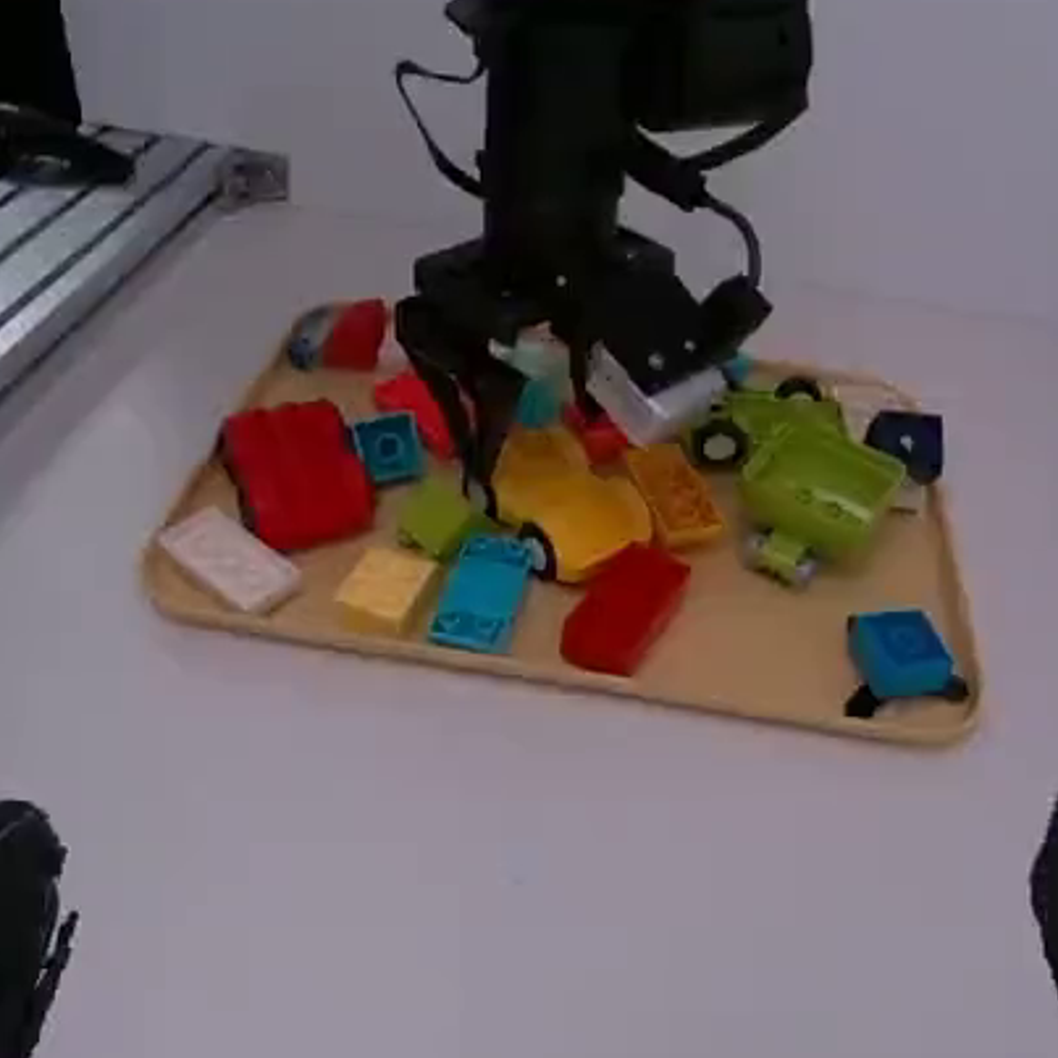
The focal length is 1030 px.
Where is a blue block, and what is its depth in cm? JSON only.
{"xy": [484, 592], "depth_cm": 45.1}
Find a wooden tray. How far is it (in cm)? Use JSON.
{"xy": [754, 686], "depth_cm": 44.8}
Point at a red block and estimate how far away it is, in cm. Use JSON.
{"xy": [623, 607], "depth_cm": 44.7}
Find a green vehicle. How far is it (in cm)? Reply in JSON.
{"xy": [820, 489], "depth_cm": 49.7}
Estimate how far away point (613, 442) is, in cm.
53.3
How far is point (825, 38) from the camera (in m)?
0.636
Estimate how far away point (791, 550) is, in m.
0.491
